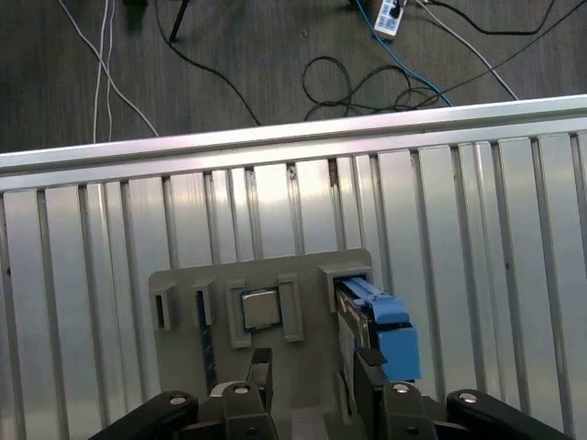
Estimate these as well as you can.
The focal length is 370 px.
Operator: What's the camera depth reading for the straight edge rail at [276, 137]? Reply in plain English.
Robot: The straight edge rail at [276, 137] sits about 348 mm away.
